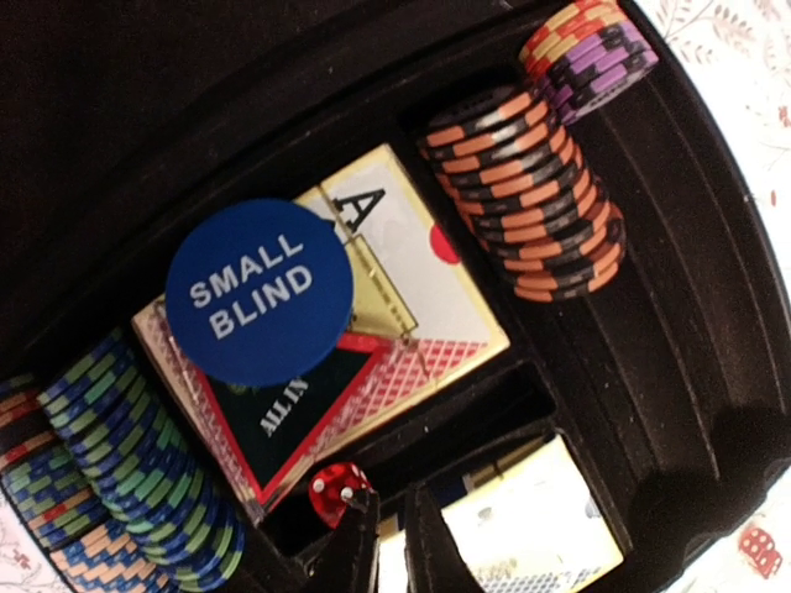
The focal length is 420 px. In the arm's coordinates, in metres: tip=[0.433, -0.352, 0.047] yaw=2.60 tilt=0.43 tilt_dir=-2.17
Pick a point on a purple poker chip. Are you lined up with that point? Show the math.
Purple poker chip: at (591, 98)
Spot straight below the gripper: (390, 447)
Offset right in the image: about 0.057 m
Offset up in the image: about 0.105 m
Image right, in the arm's axes = (cos(yaw), sin(yaw)) = (cos(2.60), sin(2.60)) = (-0.857, 0.516)
Image up, in the arm's axes = (-sin(yaw), cos(yaw)) = (-0.516, -0.857)
Move = offset right * image right + offset up * image up = 0.057 * (-0.857, 0.516) + 0.105 * (-0.516, -0.857) = (-0.103, -0.061) m
Goal = tip + move = (0.433, -0.352) + (-0.103, -0.061) = (0.330, -0.413) m
Length of the move = sqrt((-0.103)^2 + (-0.061)^2) = 0.120 m
Lined up (within 0.02 m)? 0.120 >= 0.02, so no
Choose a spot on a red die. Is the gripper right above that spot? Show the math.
Red die: at (334, 487)
Spot straight below the gripper: (390, 447)
Offset right in the image: about -0.017 m
Offset up in the image: about -0.007 m
Image right, in the arm's axes = (cos(yaw), sin(yaw)) = (cos(2.60), sin(2.60)) = (-0.857, 0.516)
Image up, in the arm's axes = (-sin(yaw), cos(yaw)) = (-0.516, -0.857)
Move = offset right * image right + offset up * image up = -0.017 * (-0.857, 0.516) + (-0.007) * (-0.516, -0.857) = (0.018, -0.003) m
Goal = tip + move = (0.433, -0.352) + (0.018, -0.003) = (0.451, -0.355) m
Length of the move = sqrt(0.018^2 + (-0.003)^2) = 0.018 m
Lined up (within 0.02 m)? 0.018 < 0.02, so yes
